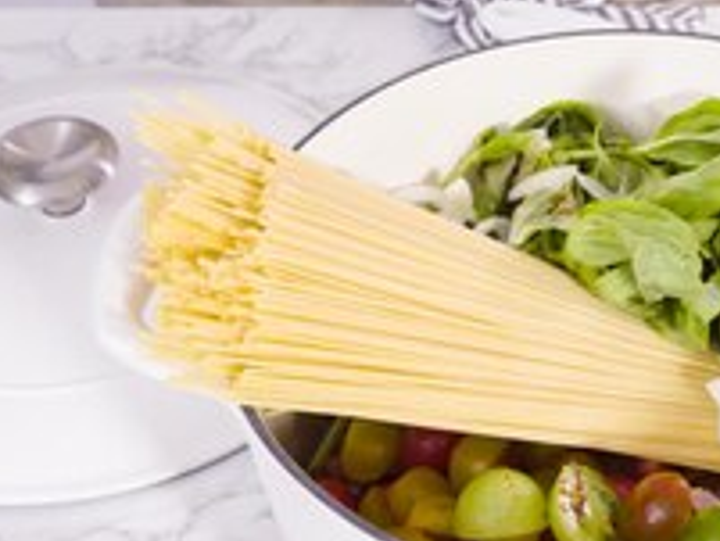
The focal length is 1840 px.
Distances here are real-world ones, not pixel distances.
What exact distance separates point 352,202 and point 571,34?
0.45 feet

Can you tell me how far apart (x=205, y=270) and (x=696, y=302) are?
185mm

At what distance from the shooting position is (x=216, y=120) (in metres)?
0.71

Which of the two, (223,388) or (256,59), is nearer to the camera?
(223,388)

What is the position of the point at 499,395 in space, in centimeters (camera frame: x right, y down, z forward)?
(5, 5, 67)

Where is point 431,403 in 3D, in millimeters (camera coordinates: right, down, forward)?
(26, 47, 659)

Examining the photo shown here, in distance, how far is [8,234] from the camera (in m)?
0.89

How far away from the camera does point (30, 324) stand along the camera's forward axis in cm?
85

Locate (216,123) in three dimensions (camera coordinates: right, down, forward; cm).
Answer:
(-5, -5, 70)

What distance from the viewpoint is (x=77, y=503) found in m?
0.80

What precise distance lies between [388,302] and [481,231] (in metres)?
0.09

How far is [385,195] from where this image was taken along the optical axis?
2.31 ft

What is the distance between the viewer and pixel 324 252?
2.17ft

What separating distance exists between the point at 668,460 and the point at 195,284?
186mm

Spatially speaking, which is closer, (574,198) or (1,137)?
(574,198)

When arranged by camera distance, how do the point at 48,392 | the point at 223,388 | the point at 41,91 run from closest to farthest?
the point at 223,388 < the point at 48,392 < the point at 41,91

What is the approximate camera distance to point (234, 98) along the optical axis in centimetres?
97

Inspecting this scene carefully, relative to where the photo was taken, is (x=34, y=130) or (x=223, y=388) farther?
(x=34, y=130)

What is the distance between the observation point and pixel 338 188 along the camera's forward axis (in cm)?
68

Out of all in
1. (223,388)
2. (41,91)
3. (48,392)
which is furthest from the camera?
(41,91)

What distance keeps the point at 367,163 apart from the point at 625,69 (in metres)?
0.11

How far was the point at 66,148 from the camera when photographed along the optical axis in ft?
2.97
